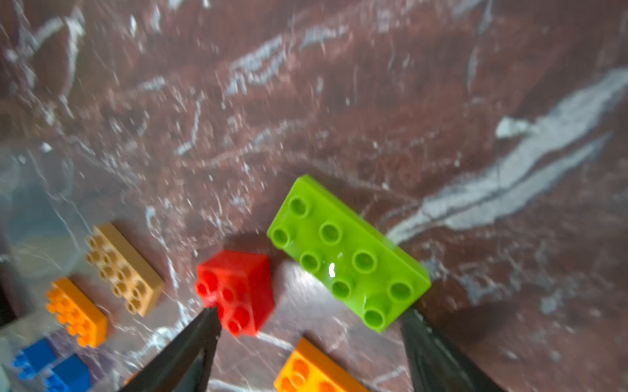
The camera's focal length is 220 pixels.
Relative move from jaws to the lime green square brick at (369, 274)? Report lengths in centimetres.
2.3 right, 2.2 up, 0.2 forward
The tan oblong studded plastic brick at (123, 266): how far in front of the fingers, along the direction the hand points? Report lengths in centimetres. Just the number.
5.5
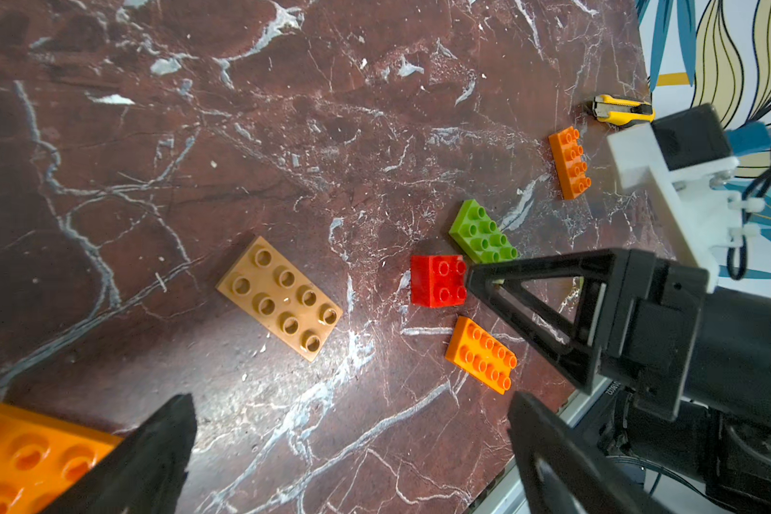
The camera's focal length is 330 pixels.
The orange oblong brick at (478, 354): how far in front of the fingers, along the direction the hand points? Report lengths in centimetres. Just the number.
11.3
